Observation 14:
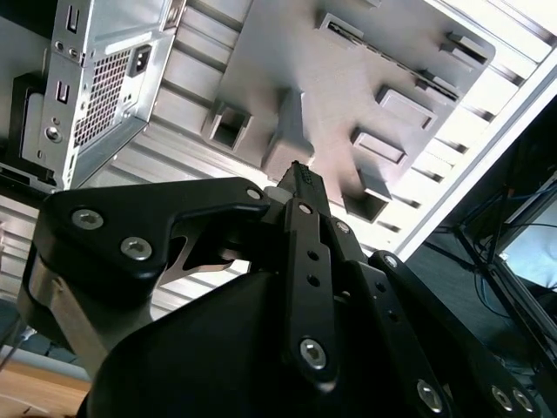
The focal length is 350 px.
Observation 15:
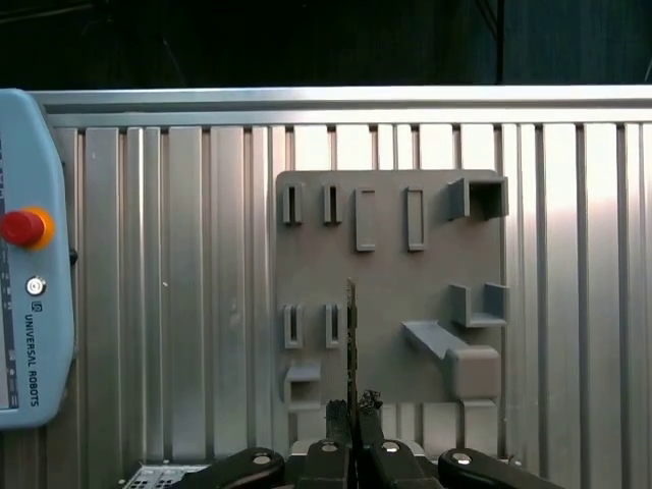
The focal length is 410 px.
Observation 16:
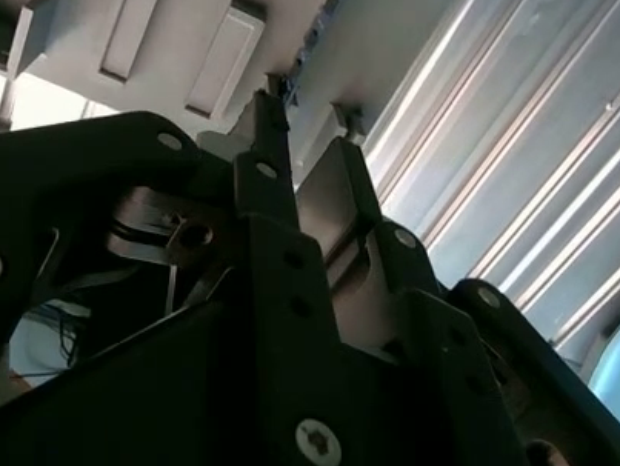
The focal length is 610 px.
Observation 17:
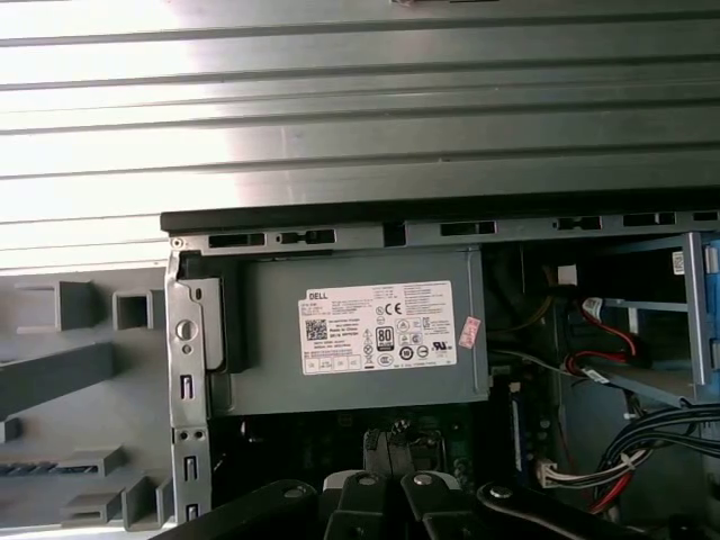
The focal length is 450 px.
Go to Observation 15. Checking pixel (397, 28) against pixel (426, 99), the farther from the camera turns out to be pixel (397, 28).
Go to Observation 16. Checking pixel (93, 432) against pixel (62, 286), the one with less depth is pixel (93, 432).
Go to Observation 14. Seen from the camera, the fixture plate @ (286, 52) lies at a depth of 32 cm.
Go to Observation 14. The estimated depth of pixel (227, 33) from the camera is 32 cm.
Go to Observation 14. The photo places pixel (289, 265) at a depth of 9 cm.
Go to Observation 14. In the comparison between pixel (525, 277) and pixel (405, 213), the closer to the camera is pixel (405, 213).
